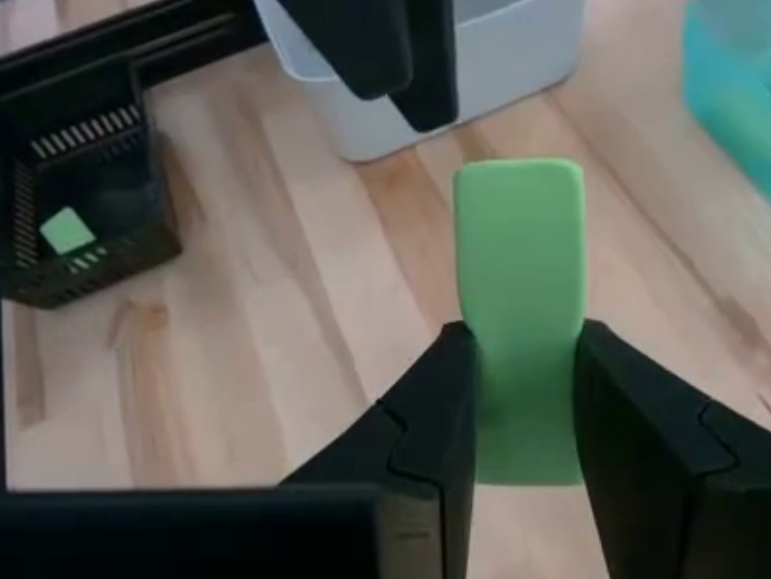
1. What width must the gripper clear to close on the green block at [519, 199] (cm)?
Roughly 1.9 cm.
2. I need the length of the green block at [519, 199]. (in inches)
Roughly 2.1 in.
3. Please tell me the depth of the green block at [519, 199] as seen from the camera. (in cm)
Roughly 10.0 cm.
